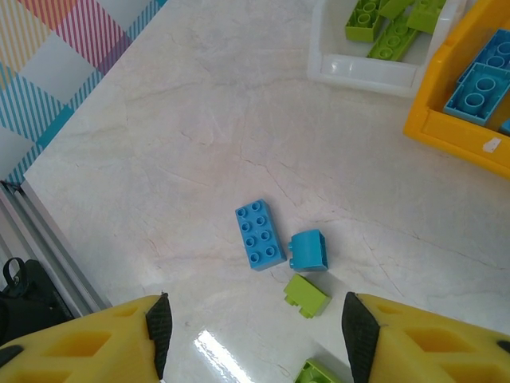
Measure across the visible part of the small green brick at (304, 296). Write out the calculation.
Physical size ≈ 2.2 cm
Edge pixels: (298, 306), (314, 285)
Size in the image = √((314 - 298)² + (306 - 285)²) = 26 px
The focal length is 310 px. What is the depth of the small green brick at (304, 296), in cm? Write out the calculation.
Distance = focal length · physical size / size in the image = 310 · 2.2 / 26 = 26.2 cm
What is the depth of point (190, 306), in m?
0.324
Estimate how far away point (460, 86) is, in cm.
25.3
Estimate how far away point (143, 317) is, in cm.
7.5
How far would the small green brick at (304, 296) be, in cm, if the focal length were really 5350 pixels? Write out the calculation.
Distance = focal length · physical size / size in the image = 5350 · 2.2 / 26 = 452.7 cm
